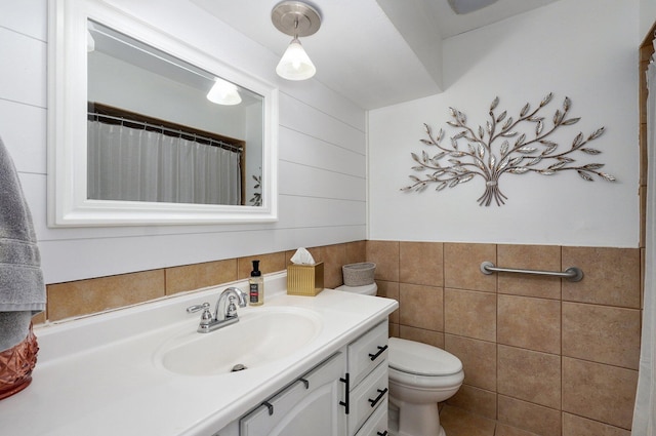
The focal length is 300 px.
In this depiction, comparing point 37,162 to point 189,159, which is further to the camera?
point 189,159

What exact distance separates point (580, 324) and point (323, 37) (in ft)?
6.20

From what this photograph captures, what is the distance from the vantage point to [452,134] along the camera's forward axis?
187 cm

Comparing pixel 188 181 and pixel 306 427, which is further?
pixel 188 181

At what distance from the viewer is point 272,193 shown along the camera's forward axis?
4.67 ft

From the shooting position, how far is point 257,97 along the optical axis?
1.38m

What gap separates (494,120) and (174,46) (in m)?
1.66

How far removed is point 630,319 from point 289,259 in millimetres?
1652

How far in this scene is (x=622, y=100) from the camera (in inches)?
56.4

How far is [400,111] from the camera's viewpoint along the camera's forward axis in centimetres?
208

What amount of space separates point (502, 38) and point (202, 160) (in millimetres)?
1815

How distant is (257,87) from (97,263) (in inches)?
36.9

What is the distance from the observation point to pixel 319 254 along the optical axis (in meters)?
1.74

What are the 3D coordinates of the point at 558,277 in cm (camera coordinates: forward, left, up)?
(157, -121, -31)

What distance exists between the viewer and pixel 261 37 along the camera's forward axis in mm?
1351

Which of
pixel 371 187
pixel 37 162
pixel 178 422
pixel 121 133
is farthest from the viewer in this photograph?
pixel 371 187

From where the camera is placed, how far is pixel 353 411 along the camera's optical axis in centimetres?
105

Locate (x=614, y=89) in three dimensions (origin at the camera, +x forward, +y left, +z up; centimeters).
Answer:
(145, -139, 62)

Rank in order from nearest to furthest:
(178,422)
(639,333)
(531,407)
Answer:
(178,422), (639,333), (531,407)

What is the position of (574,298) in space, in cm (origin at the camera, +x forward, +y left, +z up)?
(153, -126, -41)

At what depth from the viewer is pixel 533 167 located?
1.63m

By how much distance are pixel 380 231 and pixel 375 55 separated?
1132 mm

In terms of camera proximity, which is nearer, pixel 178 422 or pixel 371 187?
pixel 178 422
